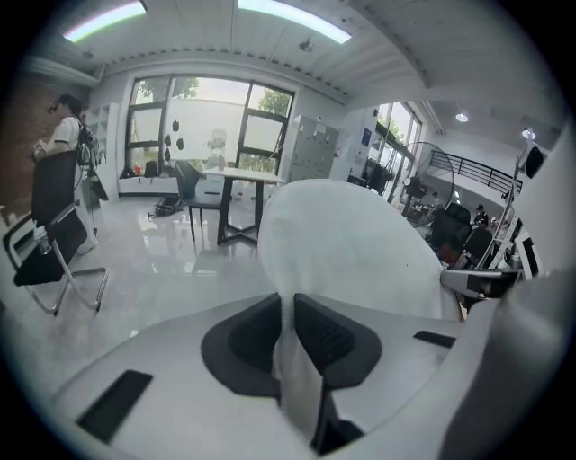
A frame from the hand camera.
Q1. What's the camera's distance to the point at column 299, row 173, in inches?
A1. 110.1

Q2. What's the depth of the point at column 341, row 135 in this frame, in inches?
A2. 122.5

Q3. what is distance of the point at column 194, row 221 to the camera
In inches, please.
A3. 71.9

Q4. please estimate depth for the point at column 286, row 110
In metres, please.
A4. 2.687

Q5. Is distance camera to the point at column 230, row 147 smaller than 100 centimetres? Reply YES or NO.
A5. NO

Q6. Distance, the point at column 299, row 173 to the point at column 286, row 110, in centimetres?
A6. 169.5

